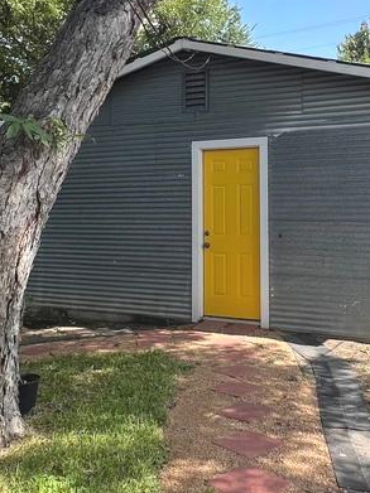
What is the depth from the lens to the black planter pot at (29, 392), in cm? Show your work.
Edges: (30, 372), (25, 417)
Real span parallel to the image plane ≈ 28.2 cm
Span in pixels = √((30 − 25)² + (417 − 372)²) = 45 px
Focal length ≈ 540 px
Distance = focal length × real span / span in pixels = 540 × 28.2 / 45 = 338.4 cm
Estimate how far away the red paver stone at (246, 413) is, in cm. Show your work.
Edges: (222, 410), (270, 413)
Real span parallel to the image plane ≈ 33.6 cm
Span in pixels = √((270 − 222)² + (413 − 410)²) = 48 px
Distance = focal length × real span / span in pixels = 540 × 33.6 / 48 = 378.0 cm
